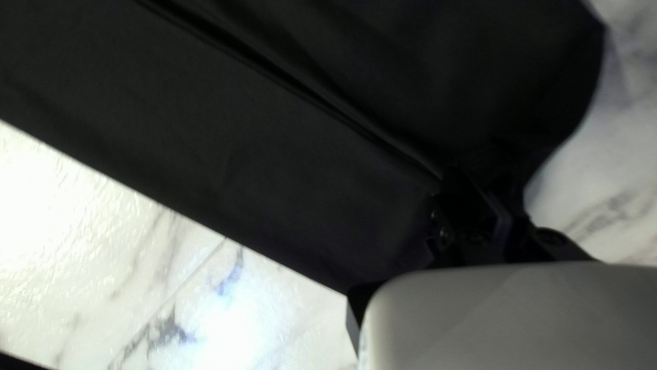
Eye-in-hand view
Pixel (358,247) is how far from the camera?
Its depth is about 10.5 in.
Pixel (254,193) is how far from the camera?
Its depth is about 9.6 in.
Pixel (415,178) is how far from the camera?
Its depth is about 8.9 in.
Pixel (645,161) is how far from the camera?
Its depth is about 8.6 in.
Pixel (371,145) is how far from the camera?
Its depth is about 8.5 in.
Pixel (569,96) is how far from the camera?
Its depth is about 7.7 in.
